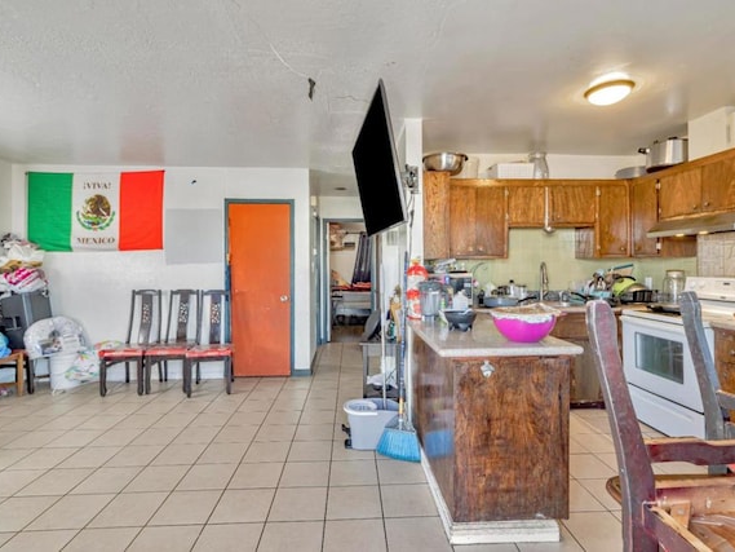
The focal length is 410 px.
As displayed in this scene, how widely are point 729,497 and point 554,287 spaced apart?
381 cm

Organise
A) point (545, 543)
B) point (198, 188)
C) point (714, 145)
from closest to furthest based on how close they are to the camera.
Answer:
1. point (545, 543)
2. point (714, 145)
3. point (198, 188)

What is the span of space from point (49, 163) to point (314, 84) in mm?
3592

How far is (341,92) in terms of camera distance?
274 cm

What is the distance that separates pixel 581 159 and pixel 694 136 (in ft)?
3.47

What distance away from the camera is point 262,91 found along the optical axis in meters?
2.69

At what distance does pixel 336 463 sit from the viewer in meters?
2.67

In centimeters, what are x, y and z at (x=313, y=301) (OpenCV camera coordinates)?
(-71, 34, 542)

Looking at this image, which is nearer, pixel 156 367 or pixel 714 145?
pixel 714 145

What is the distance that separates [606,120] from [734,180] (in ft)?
3.18

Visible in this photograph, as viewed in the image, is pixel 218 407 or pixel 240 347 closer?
pixel 218 407

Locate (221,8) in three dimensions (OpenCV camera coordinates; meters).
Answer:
(-0.65, -1.20, 1.85)

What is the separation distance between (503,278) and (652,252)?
1.35 metres

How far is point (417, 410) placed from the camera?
2785 mm

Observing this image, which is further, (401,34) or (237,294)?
(237,294)

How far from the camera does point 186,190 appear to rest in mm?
4649

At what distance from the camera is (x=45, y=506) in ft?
7.20

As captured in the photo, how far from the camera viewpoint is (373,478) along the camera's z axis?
8.09 feet

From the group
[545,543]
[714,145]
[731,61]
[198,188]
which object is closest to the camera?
[545,543]

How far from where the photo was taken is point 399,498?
2.26m

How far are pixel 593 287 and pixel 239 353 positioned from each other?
3826 millimetres

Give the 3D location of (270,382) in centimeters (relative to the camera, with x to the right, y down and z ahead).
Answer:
(-107, 117, 455)

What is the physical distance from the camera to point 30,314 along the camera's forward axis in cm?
413
